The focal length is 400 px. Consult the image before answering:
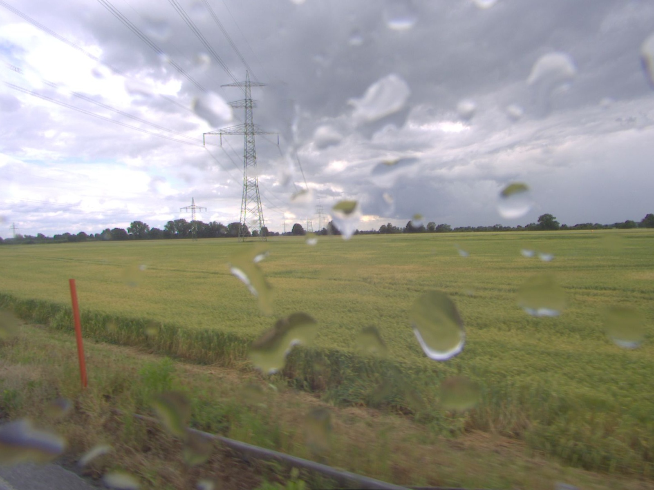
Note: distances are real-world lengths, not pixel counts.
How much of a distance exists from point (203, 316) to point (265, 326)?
7.79ft

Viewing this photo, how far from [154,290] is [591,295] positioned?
60.6 ft

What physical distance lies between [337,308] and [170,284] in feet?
37.4

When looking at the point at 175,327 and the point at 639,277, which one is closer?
the point at 175,327

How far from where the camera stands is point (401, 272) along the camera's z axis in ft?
89.7

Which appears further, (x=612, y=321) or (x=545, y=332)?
(x=612, y=321)

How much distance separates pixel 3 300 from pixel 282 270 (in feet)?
52.7

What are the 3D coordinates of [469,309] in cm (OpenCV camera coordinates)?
(441, 193, 1209)

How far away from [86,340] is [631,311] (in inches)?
585

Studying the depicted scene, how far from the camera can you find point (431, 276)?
2219 cm

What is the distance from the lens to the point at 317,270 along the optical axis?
2892 cm

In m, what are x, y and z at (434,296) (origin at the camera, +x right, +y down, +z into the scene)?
(4.01, 1.86, 14.74)

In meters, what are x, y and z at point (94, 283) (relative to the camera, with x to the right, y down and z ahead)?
(-12.32, 2.01, 22.13)

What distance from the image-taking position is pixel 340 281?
67.7ft

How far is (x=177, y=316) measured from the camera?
10833 millimetres

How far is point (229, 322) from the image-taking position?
10571mm

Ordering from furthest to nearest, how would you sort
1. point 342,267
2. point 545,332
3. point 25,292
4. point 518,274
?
point 342,267 > point 518,274 > point 25,292 > point 545,332

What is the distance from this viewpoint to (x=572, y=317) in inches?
429

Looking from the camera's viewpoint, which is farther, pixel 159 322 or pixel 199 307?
pixel 199 307

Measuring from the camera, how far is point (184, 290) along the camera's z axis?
1853 cm

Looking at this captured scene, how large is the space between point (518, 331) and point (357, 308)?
4.89m

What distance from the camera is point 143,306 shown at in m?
13.9

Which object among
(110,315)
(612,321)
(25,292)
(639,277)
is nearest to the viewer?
(612,321)
